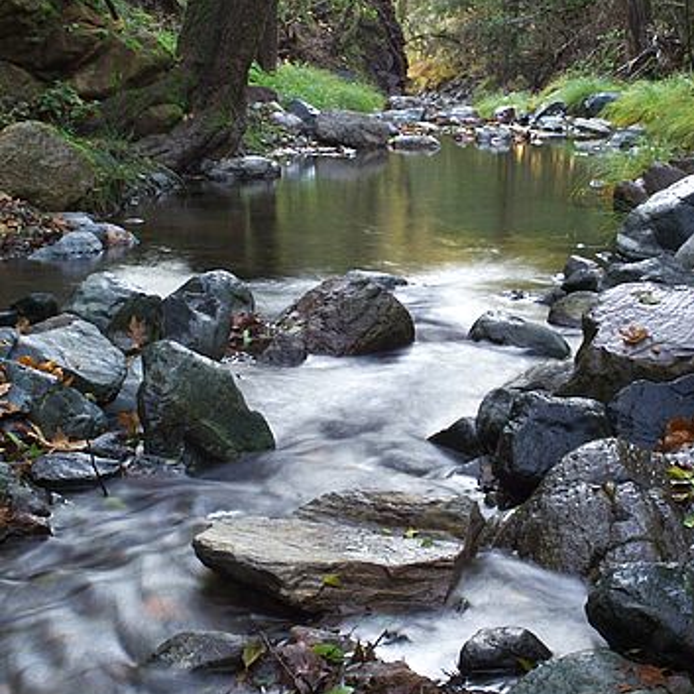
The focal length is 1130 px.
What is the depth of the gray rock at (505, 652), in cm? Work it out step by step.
Edges: (457, 662), (552, 653)
Actual size ≈ 26.0 cm
Apparent size = sqrt((552 - 457)^2 + (662 - 653)^2) = 95 px
Depth = focal length * actual size / apparent size = 1130 * 26.0 / 95 = 309.3 cm
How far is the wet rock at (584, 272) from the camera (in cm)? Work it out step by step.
Edges: (562, 274), (603, 274)
Actual size ≈ 29.9 cm
Apparent size = 603 - 562 = 41 px
Depth = focal length * actual size / apparent size = 1130 * 29.9 / 41 = 824.1 cm
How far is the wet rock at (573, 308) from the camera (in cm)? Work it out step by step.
Edges: (547, 322), (598, 294)
Actual size ≈ 37.4 cm
Apparent size = sqrt((598 - 547)^2 + (322 - 294)^2) = 58 px
Depth = focal length * actual size / apparent size = 1130 * 37.4 / 58 = 728.7 cm
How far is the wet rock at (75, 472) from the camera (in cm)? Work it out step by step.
Edges: (29, 471), (122, 471)
Actual size ≈ 36.3 cm
Apparent size = 122 - 29 = 93 px
Depth = focal length * actual size / apparent size = 1130 * 36.3 / 93 = 441.1 cm
